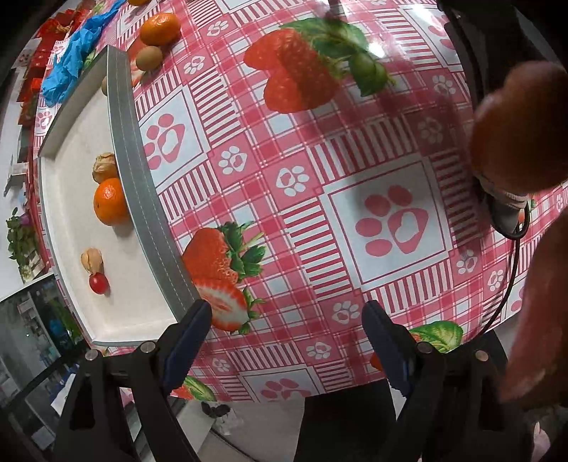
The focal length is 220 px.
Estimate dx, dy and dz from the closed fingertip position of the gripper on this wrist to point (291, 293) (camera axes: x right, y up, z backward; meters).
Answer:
(0.004, 0.000, -0.017)

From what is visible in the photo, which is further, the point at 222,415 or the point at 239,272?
the point at 222,415

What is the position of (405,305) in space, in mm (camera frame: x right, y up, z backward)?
(83, -44, -133)

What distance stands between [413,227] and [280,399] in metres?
0.194

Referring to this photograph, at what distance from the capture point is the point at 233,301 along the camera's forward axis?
0.520ft

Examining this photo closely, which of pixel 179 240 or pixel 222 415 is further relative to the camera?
pixel 222 415

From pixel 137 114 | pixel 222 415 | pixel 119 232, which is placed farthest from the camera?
pixel 222 415

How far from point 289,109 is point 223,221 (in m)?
0.084

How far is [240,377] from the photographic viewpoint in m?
0.179

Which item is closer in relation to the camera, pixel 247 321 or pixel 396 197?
pixel 396 197

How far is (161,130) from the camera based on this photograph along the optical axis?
0.135 metres

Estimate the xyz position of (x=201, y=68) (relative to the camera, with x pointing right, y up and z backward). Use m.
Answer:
(-0.064, 0.132, -0.117)

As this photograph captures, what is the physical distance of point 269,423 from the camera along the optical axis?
1073 millimetres

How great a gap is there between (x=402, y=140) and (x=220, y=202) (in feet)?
0.402

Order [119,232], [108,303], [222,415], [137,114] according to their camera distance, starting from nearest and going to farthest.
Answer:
[137,114] < [119,232] < [108,303] < [222,415]

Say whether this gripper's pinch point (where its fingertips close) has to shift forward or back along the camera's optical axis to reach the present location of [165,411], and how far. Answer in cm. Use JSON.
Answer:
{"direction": "back", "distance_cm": 9.2}

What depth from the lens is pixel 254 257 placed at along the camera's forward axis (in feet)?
0.477

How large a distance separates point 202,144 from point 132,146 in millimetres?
62

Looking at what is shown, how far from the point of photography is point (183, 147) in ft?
0.442

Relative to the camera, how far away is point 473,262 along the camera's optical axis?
115mm

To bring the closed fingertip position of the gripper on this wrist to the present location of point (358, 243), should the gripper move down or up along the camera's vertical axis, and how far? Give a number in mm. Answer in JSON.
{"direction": "up", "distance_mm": 34}

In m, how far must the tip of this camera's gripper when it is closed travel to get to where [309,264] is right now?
0.027

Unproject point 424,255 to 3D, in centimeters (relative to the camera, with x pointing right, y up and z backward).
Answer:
(9.1, -0.8, -12.3)

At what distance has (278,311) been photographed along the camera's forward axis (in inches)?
6.03

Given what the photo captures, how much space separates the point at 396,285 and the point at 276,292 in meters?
0.083

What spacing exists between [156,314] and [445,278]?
247 mm

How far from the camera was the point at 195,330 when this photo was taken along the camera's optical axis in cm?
8.6
